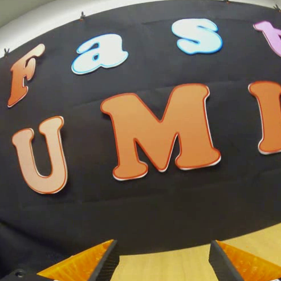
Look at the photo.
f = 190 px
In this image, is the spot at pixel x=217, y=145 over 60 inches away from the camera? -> No.
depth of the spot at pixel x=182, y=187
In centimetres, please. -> 65.4 centimetres.
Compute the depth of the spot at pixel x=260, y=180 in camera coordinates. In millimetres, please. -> 602 millimetres.
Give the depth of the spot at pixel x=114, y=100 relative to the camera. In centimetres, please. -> 66.4 centimetres.
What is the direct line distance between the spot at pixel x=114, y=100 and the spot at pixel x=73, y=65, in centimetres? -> 28.1 centimetres.
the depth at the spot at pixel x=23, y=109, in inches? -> 28.7 inches.
